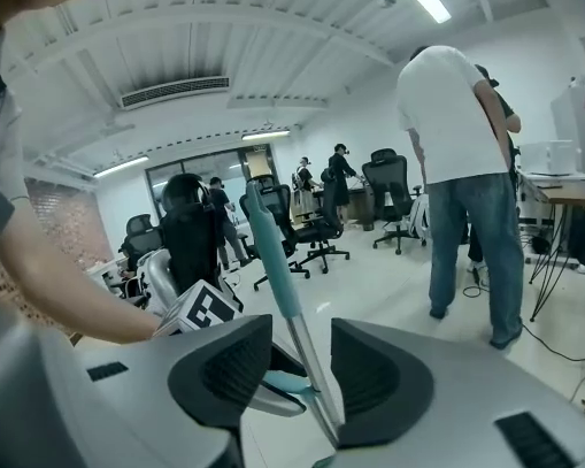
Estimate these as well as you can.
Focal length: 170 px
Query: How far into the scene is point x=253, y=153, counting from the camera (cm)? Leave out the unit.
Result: 440
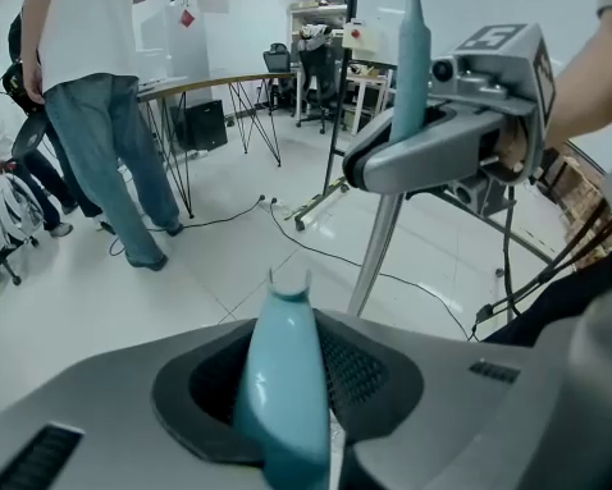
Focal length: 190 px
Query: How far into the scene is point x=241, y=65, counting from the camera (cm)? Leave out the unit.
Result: 195
